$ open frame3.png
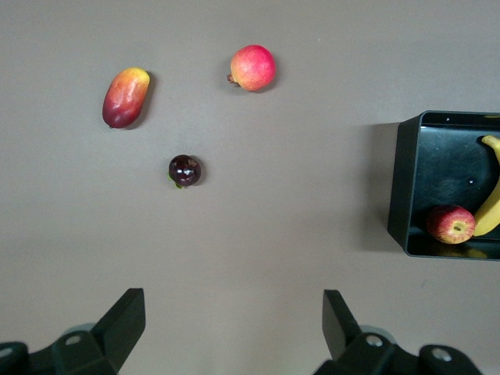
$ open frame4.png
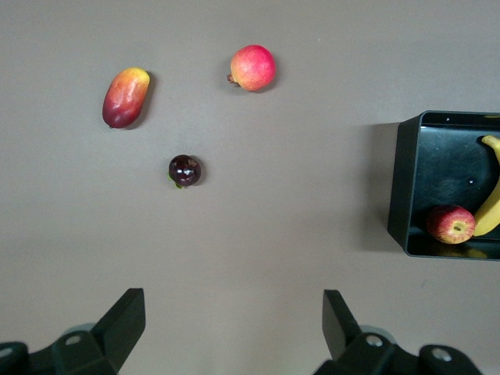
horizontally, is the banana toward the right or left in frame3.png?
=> Right
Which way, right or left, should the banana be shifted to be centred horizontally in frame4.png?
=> Left
